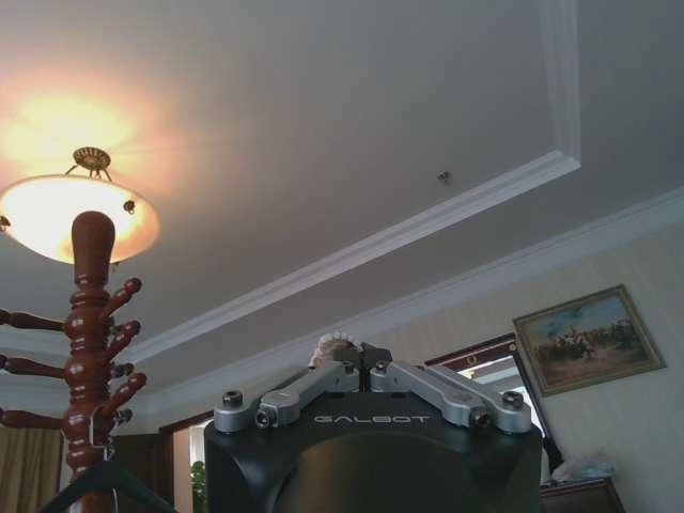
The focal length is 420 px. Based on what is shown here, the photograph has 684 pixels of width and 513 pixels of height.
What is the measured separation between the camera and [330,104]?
1.880 meters

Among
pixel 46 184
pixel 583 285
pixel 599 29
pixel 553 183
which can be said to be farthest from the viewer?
pixel 583 285

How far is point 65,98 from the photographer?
62.94 inches

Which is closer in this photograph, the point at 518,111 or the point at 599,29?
the point at 599,29

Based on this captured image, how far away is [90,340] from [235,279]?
7.758 feet

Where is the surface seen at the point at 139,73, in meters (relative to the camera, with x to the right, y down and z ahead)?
(-0.749, -0.708, 1.571)

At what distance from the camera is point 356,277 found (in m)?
3.216

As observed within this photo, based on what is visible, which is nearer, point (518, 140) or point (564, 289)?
point (518, 140)

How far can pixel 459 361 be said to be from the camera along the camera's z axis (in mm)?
3358

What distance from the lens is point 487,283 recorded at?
3521 mm

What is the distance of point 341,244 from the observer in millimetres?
2998

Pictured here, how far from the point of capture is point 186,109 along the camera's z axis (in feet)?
5.764

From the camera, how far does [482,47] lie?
1763mm

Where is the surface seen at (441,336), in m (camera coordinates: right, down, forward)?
(0.893, 0.651, 3.570)

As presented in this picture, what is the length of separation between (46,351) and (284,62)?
3.119 metres

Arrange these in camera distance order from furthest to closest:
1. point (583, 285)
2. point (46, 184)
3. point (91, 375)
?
point (583, 285) → point (46, 184) → point (91, 375)

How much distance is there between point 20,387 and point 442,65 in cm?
470.4

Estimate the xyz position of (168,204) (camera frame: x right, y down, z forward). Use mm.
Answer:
(-915, -300, 2262)

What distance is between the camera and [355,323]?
401.5 centimetres

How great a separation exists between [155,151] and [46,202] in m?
0.552

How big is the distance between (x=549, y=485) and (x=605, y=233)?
1.889 meters

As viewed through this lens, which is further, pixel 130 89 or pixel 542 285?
pixel 542 285

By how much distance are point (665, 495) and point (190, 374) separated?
4167 mm
